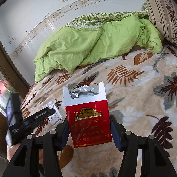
Input: Please report the distance between the lens and the blanket at pixel column 146, row 102. Report lengths in millimeters. Answer in a sentence.
Output: The blanket at pixel column 146, row 102 sits about 187 mm away.
Input: Less than 210 mm between the lens and the red cigarette pack at pixel column 88, row 117? Reply YES or NO.
Output: YES
Input: Estimate how far from the lens the crumpled green duvet at pixel column 91, row 44 is. Report lengths in millimeters. Answer in a sentence.
Output: It's about 457 mm away.
Input: How far would I have to move to get from the crumpled green duvet at pixel column 91, row 44 to the red cigarette pack at pixel column 88, row 117 in a straight line (millimeters)? Tell me briefly.
Output: About 466 mm, straight-line.
